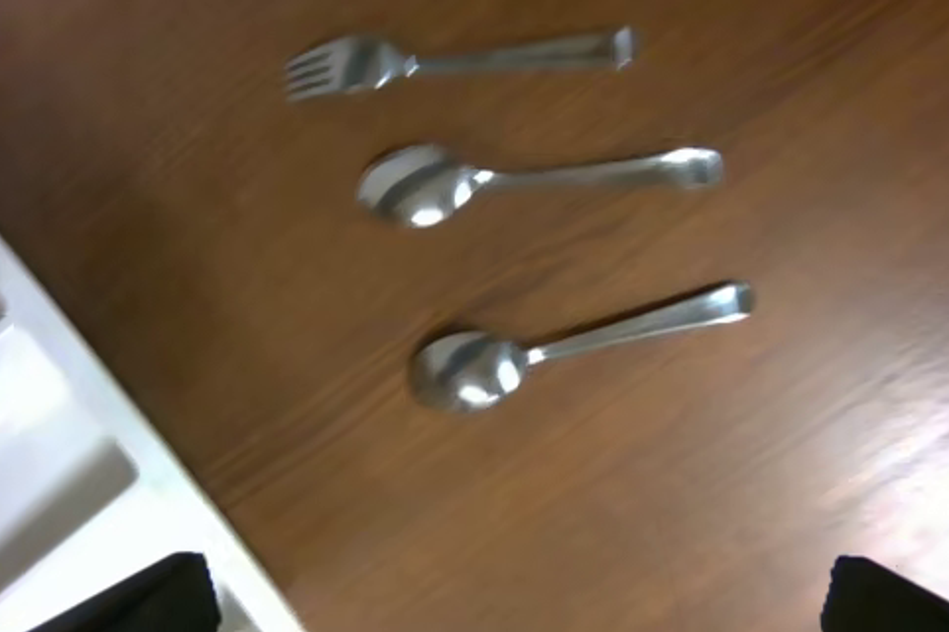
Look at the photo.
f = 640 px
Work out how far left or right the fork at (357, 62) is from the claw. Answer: My estimate is 8.4 centimetres to the left.
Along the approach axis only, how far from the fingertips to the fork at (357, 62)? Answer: 29.9 centimetres in the pointing direction.
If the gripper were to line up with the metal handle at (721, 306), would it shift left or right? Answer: I'm going with right.
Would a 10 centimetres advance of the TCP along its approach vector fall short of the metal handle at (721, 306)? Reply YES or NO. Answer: YES
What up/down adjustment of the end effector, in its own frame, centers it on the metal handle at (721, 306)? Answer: It's 4.6 centimetres down in the gripper's frame.
